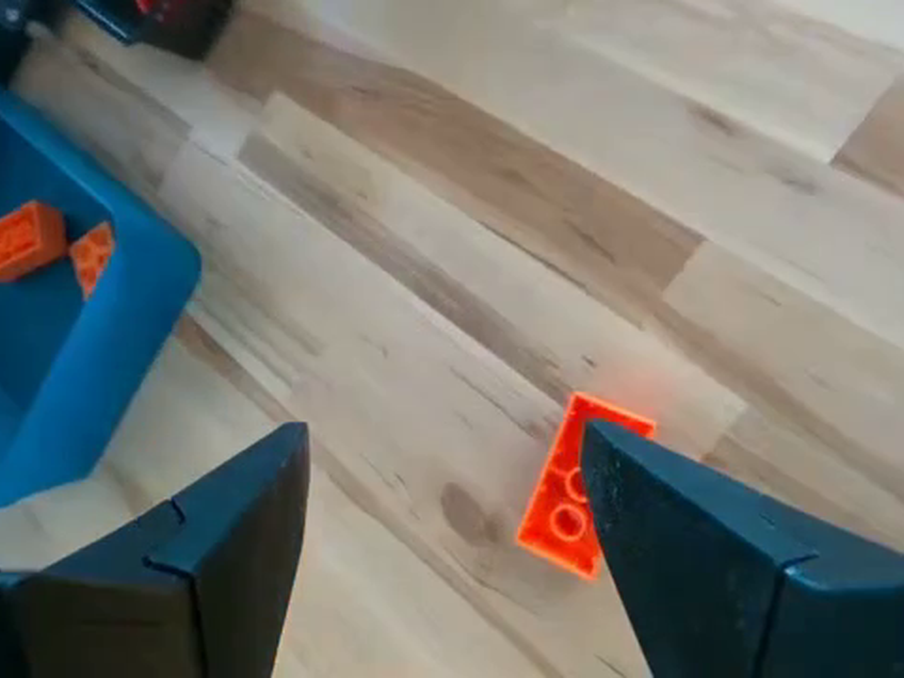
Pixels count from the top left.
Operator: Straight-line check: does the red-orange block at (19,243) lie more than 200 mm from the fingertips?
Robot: Yes.
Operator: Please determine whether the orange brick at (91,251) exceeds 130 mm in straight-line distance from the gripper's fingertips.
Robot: Yes.
